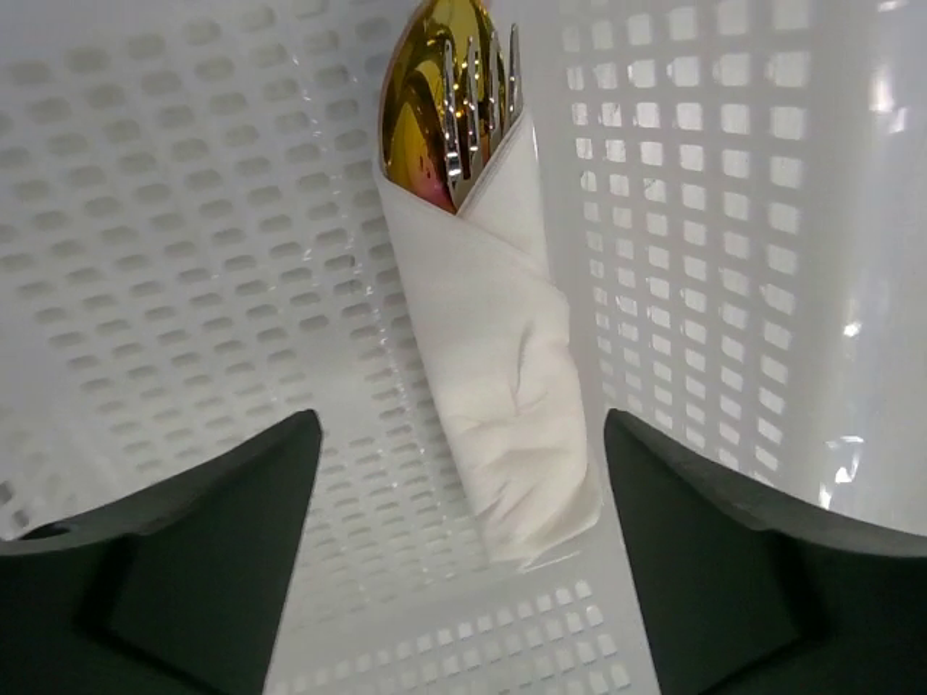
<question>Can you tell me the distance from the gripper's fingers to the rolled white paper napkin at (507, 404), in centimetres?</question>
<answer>Roughly 6.5 centimetres.</answer>
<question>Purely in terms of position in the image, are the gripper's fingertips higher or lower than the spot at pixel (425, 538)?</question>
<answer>In the image, the gripper's fingertips appear higher than the spot at pixel (425, 538).</answer>
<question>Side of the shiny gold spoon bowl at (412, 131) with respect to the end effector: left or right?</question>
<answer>Confirmed: left.</answer>
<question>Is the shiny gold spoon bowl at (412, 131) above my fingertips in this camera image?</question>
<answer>Yes.</answer>
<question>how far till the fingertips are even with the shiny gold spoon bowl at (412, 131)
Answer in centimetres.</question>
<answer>About 6.9 centimetres along the axis.</answer>
